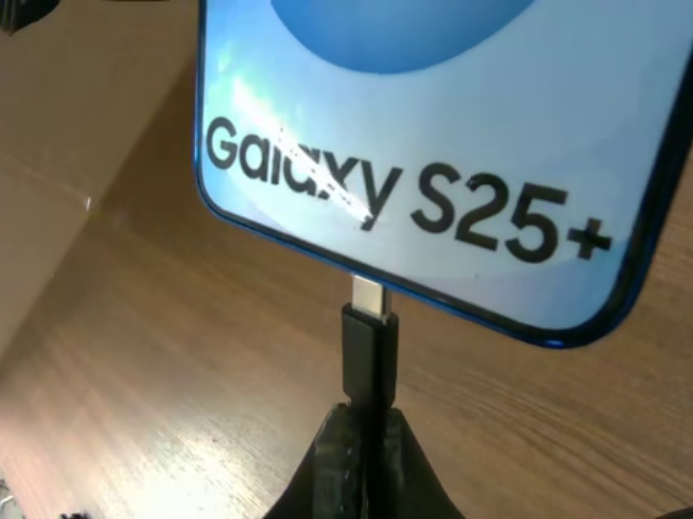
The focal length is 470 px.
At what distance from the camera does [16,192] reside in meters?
0.746

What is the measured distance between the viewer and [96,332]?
68.7 centimetres

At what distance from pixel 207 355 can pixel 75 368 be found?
25.0 centimetres

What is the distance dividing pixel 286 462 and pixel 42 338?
0.513 meters

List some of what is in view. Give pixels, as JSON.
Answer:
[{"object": "charger plug", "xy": [368, 353]}]

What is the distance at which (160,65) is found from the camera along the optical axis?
819mm

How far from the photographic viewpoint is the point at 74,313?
2.402ft

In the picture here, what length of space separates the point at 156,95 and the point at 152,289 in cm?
37.6

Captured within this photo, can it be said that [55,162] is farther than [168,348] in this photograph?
Yes

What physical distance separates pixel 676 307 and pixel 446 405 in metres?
0.194

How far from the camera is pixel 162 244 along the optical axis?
2.254 feet

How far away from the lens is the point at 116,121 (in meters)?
0.806

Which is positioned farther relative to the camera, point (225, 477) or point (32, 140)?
point (32, 140)

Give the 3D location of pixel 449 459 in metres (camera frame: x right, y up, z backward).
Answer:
(0.085, -0.164, -0.378)

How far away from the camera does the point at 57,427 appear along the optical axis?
64.9 centimetres

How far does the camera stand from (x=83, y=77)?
0.750 meters

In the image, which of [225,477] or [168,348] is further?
[168,348]

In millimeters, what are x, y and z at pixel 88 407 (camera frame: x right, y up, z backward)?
(-337, -194, -632)
